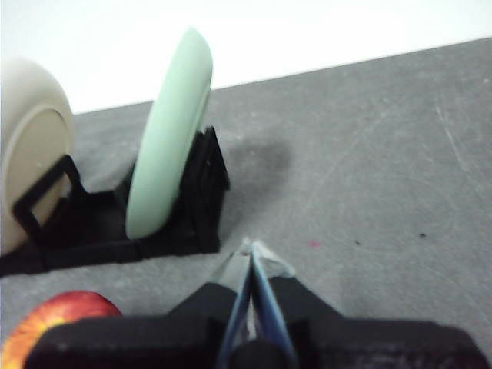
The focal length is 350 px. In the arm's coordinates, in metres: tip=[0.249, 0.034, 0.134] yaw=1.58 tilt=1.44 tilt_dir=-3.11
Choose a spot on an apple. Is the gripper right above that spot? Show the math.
Apple: pixel (69, 307)
Going straight down, the gripper lands: below the picture
Offset right in the picture ≈ -0.126 m
Offset up in the picture ≈ 0.048 m
Picture right, in the arm's axes = (cos(yaw), sin(yaw)) = (cos(1.58), sin(1.58)) = (-0.009, 1.000)
Picture up, in the arm's axes = (-sin(yaw), cos(yaw)) = (-1.000, -0.009)
Move = offset right × picture right + offset up × picture up = -0.126 × (-0.009, 1.000) + 0.048 × (-1.000, -0.009) = (-0.047, -0.126) m
Target = tip + move = (0.249, 0.034) + (-0.047, -0.126) = (0.202, -0.092) m
Length of the move = √((-0.047)² + (-0.126)²) = 0.134 m
Lined up (within 0.02 m)? 0.134 ≥ 0.02, so no
